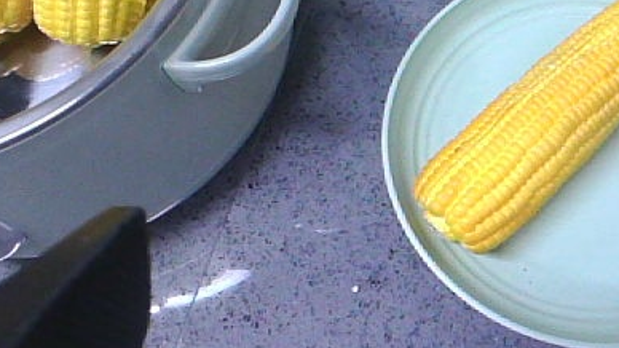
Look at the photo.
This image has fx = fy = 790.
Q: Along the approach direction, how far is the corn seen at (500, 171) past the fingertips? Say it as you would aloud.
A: eight inches
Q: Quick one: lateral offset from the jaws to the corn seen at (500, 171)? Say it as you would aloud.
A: right two inches
